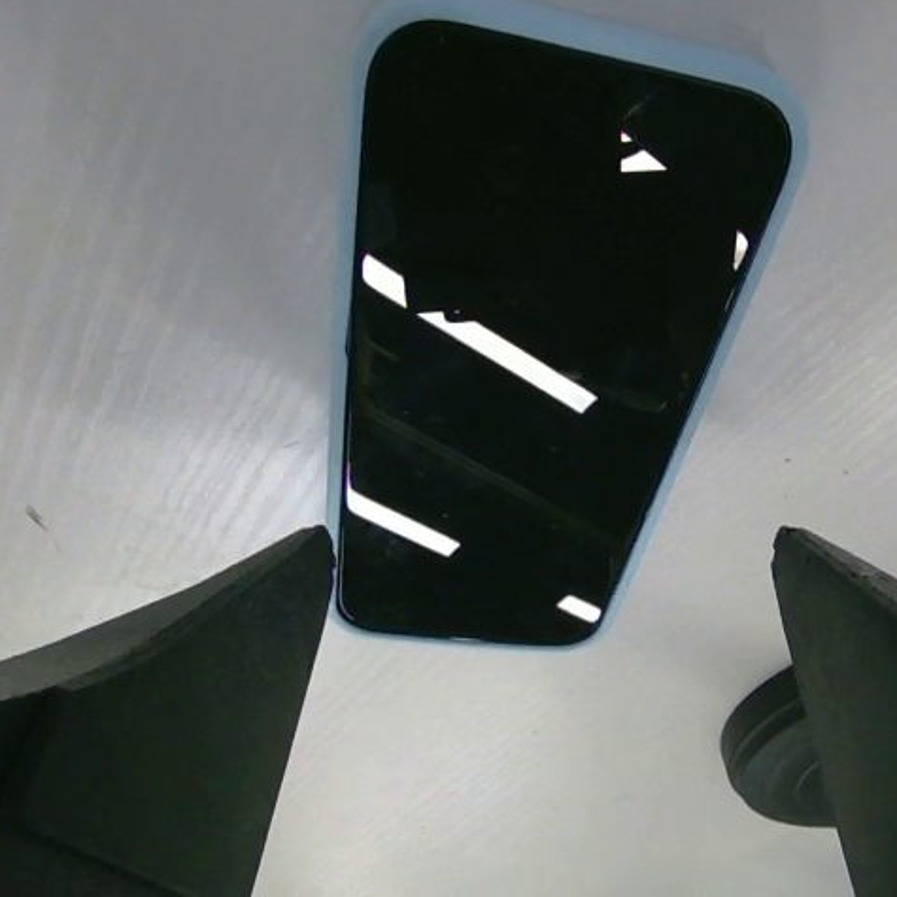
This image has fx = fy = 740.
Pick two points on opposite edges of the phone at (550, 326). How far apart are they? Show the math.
Physical size ≈ 7.8 cm
Edge pixels: (339, 305), (724, 345)
Apparent size = √((724 - 339)² + (345 - 305)²) = 387 px
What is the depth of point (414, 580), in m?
0.195
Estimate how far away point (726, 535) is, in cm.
19.7
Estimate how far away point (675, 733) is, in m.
0.265
